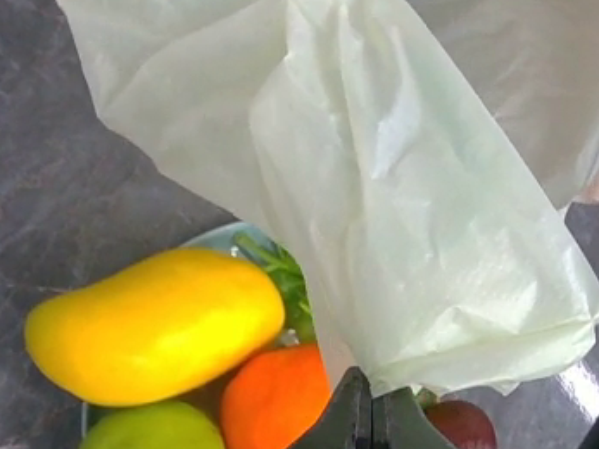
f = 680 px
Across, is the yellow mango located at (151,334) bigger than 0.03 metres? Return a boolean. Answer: True
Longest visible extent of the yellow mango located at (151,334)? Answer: 0.109 metres.
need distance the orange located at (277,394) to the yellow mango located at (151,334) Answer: 0.063 metres.
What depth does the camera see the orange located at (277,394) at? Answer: 0.313 metres.
